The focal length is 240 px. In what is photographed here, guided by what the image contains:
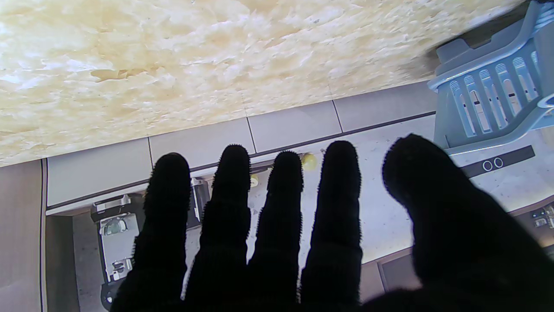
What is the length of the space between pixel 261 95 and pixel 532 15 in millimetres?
411

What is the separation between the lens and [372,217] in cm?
61.2

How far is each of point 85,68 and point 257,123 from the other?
377 millimetres

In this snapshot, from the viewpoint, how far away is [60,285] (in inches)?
17.62

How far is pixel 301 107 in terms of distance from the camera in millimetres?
622

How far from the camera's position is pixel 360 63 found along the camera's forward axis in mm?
426

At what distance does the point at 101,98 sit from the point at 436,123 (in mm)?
553

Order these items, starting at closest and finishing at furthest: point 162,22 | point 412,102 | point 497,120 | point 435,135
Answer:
point 162,22
point 497,120
point 435,135
point 412,102

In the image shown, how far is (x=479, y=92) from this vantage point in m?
0.385

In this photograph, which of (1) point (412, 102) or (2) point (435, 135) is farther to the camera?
(1) point (412, 102)

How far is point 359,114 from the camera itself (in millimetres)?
644

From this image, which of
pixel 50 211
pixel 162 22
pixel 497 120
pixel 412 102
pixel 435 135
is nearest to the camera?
pixel 162 22

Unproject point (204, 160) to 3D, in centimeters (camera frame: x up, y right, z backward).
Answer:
(-1.2, -14.1, -53.9)

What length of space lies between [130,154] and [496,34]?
0.705m

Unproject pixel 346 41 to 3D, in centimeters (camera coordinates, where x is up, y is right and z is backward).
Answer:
(16.0, 11.2, -33.3)

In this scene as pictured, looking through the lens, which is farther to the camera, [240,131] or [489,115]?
[240,131]

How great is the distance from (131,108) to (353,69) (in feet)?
1.294

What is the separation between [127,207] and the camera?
0.490 m

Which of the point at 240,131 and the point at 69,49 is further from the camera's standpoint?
the point at 240,131

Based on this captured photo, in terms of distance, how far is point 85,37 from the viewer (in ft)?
0.693

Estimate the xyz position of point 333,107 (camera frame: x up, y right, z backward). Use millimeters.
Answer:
(128, 181, -641)

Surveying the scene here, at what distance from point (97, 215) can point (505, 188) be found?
106.2 cm

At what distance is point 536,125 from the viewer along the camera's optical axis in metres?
0.340
